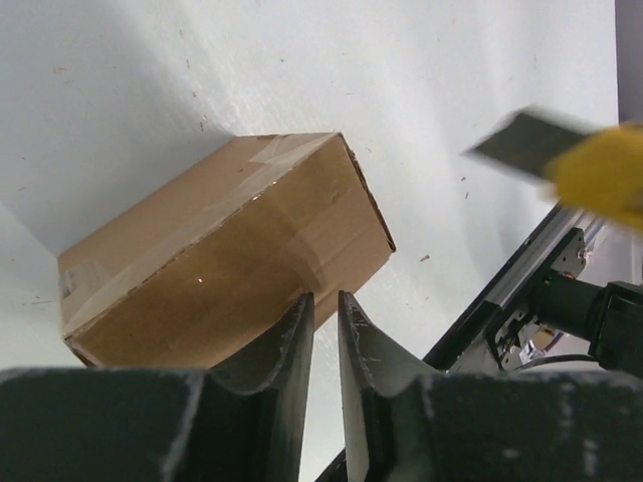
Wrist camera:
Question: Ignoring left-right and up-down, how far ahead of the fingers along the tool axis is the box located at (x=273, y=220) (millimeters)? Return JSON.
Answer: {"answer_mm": 11}

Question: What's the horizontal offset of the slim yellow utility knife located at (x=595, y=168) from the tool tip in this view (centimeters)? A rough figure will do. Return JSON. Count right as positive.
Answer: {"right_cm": 6}

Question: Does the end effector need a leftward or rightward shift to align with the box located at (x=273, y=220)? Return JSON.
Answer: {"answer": "left"}

